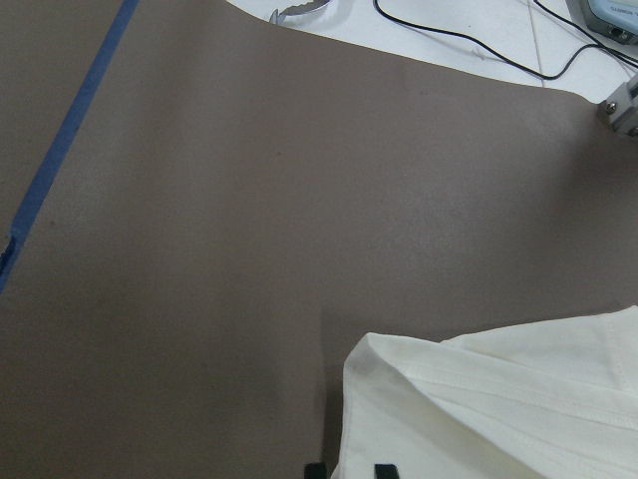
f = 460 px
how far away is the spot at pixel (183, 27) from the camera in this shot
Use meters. About 0.320 m
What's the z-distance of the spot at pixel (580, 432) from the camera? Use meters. About 0.243 m
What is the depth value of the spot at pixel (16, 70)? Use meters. About 0.277 m
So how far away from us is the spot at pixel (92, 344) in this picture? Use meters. About 0.216 m
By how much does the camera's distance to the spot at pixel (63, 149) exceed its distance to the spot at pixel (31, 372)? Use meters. About 0.054 m
